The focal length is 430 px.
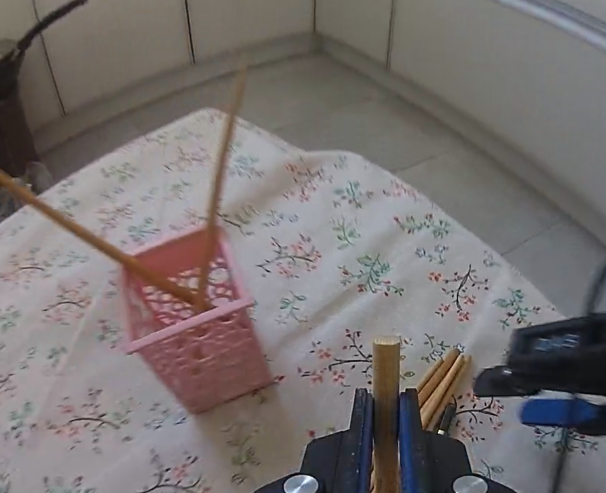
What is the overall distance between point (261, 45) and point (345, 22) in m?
0.283

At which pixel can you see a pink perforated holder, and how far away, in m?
(191, 331), 0.235 m

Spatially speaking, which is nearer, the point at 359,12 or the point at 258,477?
the point at 258,477

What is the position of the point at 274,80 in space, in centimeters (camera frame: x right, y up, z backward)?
(-10.1, 50.6, -126.1)

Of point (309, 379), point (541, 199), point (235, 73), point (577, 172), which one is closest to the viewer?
point (309, 379)

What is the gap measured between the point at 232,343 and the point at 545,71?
2.420 feet

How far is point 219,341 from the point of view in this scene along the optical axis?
0.819ft

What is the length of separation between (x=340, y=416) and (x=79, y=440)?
8.24 inches

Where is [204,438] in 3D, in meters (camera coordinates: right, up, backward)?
(-0.075, -0.133, -0.283)

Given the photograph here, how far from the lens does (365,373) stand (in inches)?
12.06

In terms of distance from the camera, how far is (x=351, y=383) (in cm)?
30.3

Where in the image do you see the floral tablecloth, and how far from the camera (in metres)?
[38, 435], 0.286 metres

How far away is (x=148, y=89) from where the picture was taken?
119.3 centimetres

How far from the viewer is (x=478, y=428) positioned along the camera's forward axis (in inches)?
10.57

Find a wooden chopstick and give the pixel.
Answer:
[385,372]

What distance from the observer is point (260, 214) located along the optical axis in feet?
1.435

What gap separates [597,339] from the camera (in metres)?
0.135

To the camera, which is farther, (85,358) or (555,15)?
(555,15)

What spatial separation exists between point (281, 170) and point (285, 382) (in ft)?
0.796

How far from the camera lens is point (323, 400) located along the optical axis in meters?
0.295
